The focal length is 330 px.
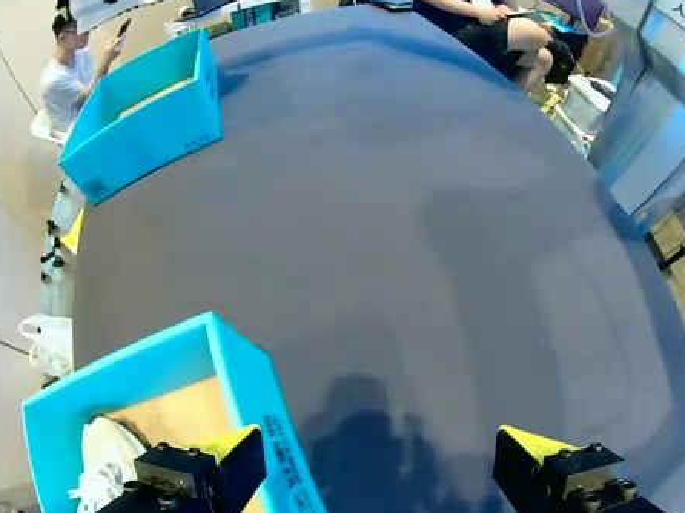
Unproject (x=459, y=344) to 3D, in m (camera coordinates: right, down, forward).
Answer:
(0.133, 0.099, 0.343)

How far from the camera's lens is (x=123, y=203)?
507mm

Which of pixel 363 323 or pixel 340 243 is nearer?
pixel 363 323

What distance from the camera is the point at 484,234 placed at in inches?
16.27

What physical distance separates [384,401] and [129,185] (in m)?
0.59

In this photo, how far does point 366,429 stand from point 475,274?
23.0cm

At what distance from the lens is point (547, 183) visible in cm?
45.8

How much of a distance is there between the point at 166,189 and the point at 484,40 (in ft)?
4.53

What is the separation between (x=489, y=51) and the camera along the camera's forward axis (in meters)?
1.14

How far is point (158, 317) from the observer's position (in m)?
0.39

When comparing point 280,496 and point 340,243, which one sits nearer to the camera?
point 280,496

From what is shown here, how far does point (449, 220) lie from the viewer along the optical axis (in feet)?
1.40

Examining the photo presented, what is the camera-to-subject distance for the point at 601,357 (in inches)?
12.37

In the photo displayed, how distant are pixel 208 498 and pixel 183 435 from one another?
0.32m

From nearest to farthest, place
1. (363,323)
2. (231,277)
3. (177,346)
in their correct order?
(177,346) → (363,323) → (231,277)

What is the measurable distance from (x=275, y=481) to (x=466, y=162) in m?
0.49

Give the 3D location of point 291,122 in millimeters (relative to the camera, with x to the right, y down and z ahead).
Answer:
(-98, -247, 555)

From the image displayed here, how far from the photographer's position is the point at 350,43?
0.73 metres

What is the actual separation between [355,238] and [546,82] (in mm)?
2633

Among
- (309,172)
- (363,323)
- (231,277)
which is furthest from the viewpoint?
(309,172)

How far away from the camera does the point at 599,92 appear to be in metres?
1.21

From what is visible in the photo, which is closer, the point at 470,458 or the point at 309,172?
the point at 470,458

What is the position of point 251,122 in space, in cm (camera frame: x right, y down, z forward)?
(-17.7, -26.0, 56.9)
